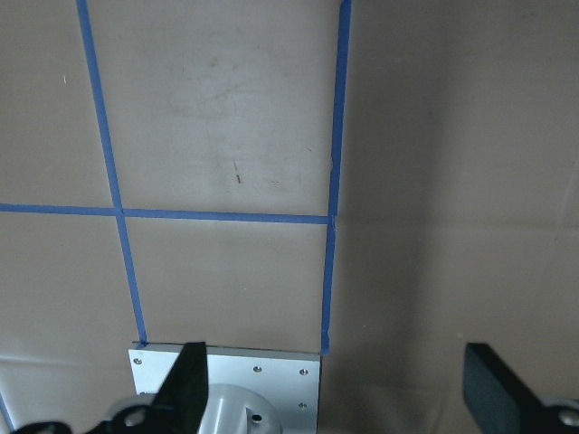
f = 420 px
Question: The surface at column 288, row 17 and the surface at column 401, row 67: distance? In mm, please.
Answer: Approximately 111 mm.

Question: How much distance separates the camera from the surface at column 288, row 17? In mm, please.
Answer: Approximately 374 mm.

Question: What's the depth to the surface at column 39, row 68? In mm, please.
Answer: Approximately 407 mm.

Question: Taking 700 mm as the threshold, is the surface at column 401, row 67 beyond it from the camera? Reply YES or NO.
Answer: NO.

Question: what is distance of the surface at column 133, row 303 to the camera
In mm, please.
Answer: Approximately 525 mm.

